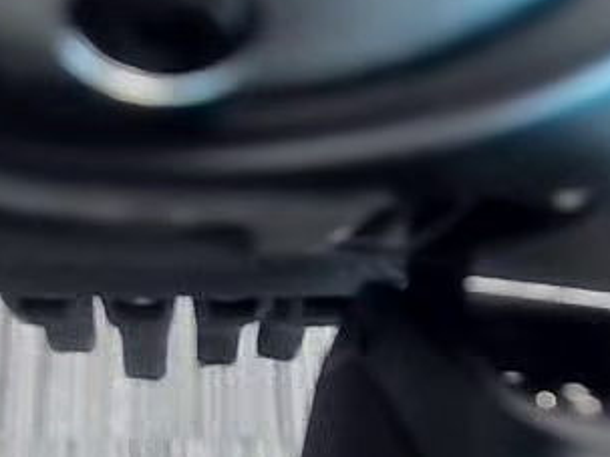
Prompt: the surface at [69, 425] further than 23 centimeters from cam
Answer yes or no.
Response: yes

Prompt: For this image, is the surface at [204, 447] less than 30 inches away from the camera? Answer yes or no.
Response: yes

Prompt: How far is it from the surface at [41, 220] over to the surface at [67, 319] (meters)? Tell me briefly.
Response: Taking depth into account, the surface at [41, 220] and the surface at [67, 319] are 0.047 meters apart.

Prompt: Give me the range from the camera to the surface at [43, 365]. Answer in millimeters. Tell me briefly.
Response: The range from the camera to the surface at [43, 365] is 540 millimeters.

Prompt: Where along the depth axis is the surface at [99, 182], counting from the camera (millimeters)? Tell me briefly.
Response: From where the picture was taken, the surface at [99, 182] is about 47 millimeters away.

